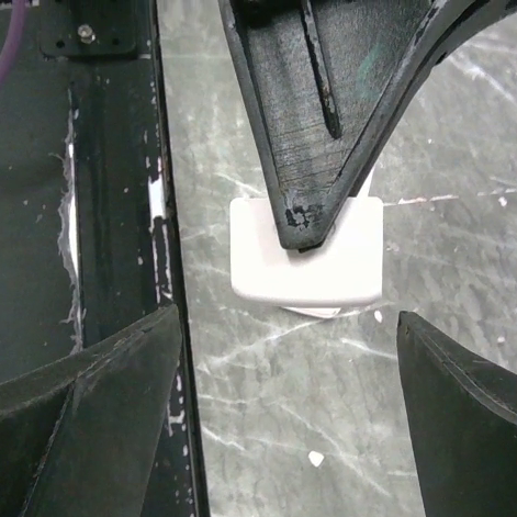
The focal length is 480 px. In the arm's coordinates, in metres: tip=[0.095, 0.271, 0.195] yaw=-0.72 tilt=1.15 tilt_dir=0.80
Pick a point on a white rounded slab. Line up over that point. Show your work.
White rounded slab: pixel (305, 263)
Spot straight below the gripper: (268, 363)
Offset right in the picture ≈ 0.005 m
Offset up in the picture ≈ 0.017 m
Picture right, in the arm's axes = (cos(yaw), sin(yaw)) = (cos(-0.72), sin(-0.72)) = (0.752, -0.659)
Picture up, in the arm's axes = (-sin(yaw), cos(yaw)) = (0.659, 0.752)
Move = offset right * picture right + offset up * picture up = 0.005 * (0.752, -0.659) + 0.017 * (0.659, 0.752) = (0.015, 0.009) m
Goal = tip + move = (0.095, 0.271) + (0.015, 0.009) = (0.110, 0.280) m
Length of the move = sqrt(0.015^2 + 0.009^2) = 0.017 m
Lined up before moving (within 0.02 m)? 0.017 < 0.02, so yes
